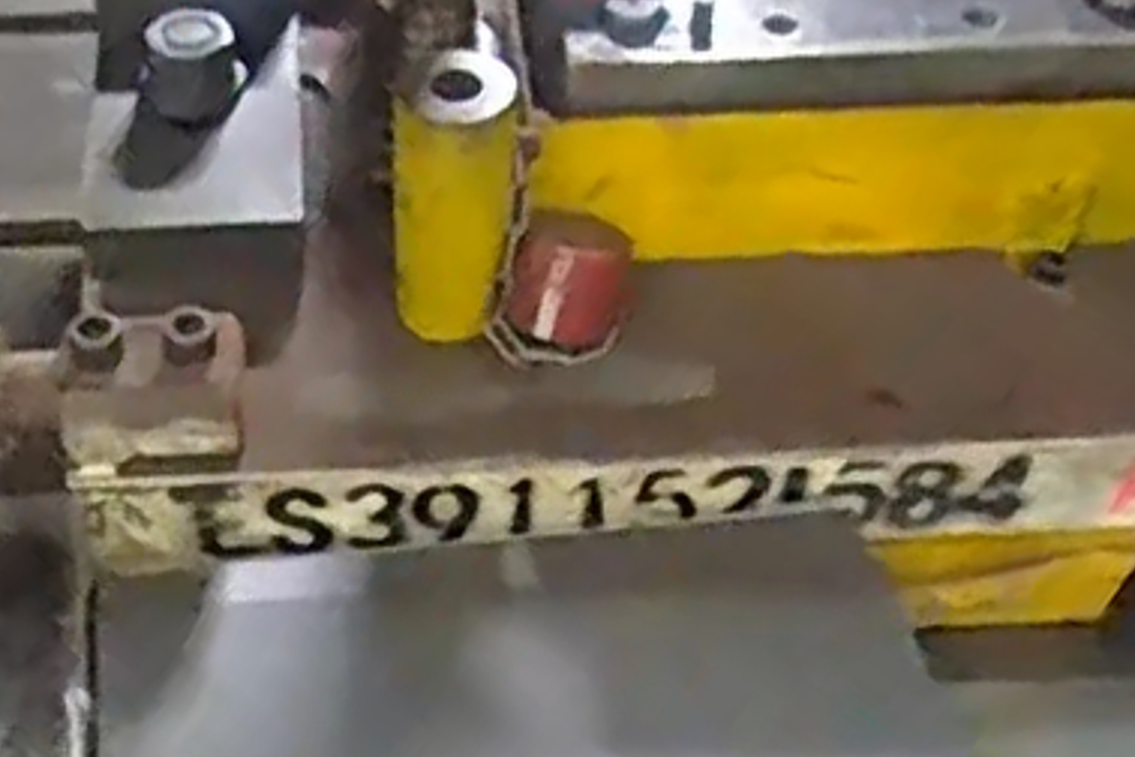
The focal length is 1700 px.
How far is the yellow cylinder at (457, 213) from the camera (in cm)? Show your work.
Opposite edges: (457, 48), (457, 342)
Real span ≈ 10.1 cm
Apparent span = 342 − 48 = 294 px
Distance from the camera = focal length × real span / apparent span = 1700 × 10.1 / 294 = 58.4 cm
